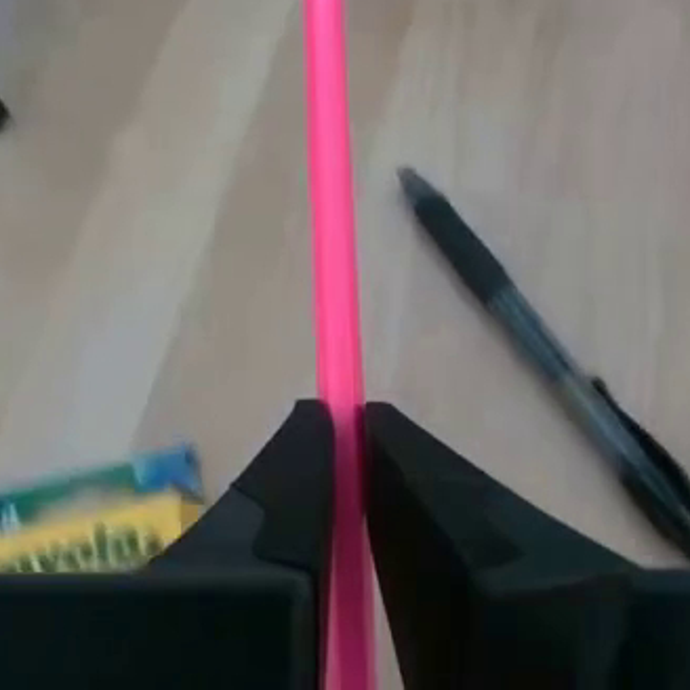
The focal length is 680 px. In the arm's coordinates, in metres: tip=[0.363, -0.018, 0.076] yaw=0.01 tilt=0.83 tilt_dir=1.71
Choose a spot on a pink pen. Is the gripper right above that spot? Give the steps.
Pink pen: pixel (329, 249)
Where the gripper would land: (368, 524)
Gap right in the image: about -0.002 m
Gap up in the image: about 0.029 m
Image right, in the arm's axes = (cos(yaw), sin(yaw)) = (cos(0.01), sin(0.01)) = (1.000, 0.010)
Image up, in the arm's axes = (-sin(yaw), cos(yaw)) = (-0.010, 1.000)
Move = gap right * image right + gap up * image up = -0.002 * (1.000, 0.010) + 0.029 * (-0.010, 1.000) = (-0.002, 0.029) m
New position = tip + move = (0.363, -0.018) + (-0.002, 0.029) = (0.361, 0.011) m
Length of the move = sqrt((-0.002)^2 + 0.029^2) = 0.029 m
Lined up (within 0.02 m)? 0.029 >= 0.02, so no
